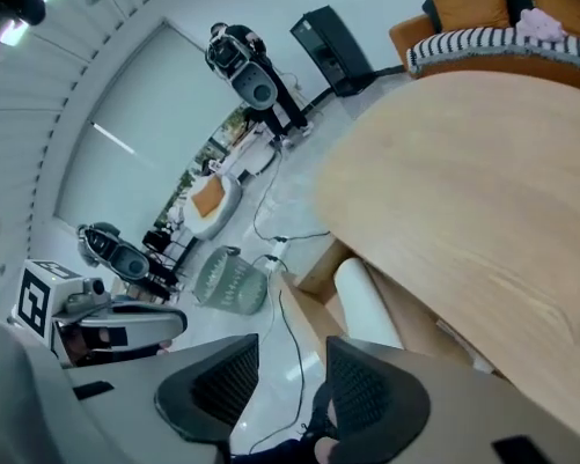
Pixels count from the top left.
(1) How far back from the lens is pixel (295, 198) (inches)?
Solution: It's roughly 49.5 inches from the lens.
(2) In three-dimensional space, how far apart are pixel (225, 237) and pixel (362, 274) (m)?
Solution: I'd say 1.774 metres.
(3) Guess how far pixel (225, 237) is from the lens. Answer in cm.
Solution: I'd estimate 183.1 centimetres.
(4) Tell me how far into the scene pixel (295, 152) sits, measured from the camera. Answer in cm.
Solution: 180.5 centimetres or so.
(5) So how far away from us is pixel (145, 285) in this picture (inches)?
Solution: Roughly 65.9 inches.
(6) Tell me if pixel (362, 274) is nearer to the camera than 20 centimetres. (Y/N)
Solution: N
